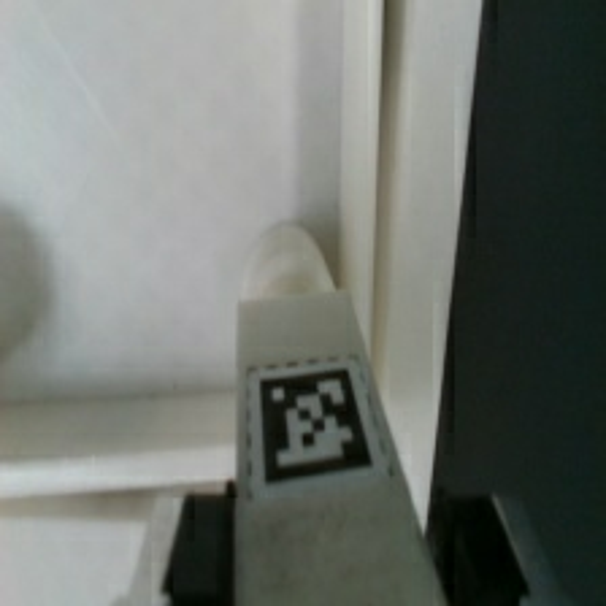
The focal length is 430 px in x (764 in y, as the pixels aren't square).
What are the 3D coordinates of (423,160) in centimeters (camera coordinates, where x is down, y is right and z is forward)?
(-2.3, 3.5, 12.9)

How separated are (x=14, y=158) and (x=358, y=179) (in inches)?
4.33

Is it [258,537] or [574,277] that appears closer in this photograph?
[258,537]

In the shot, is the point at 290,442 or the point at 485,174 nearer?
the point at 290,442

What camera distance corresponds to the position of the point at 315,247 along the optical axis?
15.2cm

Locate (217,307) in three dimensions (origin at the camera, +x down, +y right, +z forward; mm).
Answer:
(2, -32, 153)

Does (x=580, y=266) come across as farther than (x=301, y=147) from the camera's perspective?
Yes

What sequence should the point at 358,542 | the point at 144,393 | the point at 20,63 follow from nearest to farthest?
the point at 358,542 → the point at 20,63 → the point at 144,393

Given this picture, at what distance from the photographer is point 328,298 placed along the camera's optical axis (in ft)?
0.332

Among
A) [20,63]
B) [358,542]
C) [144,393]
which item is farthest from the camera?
[144,393]

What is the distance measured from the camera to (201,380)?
157 mm

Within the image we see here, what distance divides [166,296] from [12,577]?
0.219 ft

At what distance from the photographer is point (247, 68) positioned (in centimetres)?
14.3

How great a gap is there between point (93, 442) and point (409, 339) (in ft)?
0.337

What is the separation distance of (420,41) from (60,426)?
0.132 meters

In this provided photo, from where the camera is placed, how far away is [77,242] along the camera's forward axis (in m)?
0.143

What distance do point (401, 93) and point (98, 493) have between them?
11.4cm

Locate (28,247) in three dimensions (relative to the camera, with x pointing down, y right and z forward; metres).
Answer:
(-0.009, -0.092, 0.141)

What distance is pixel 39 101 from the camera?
135mm

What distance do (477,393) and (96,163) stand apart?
0.150 meters

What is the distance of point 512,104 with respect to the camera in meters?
0.159

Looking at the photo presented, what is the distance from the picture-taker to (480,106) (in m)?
0.157

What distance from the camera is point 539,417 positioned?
18.1cm
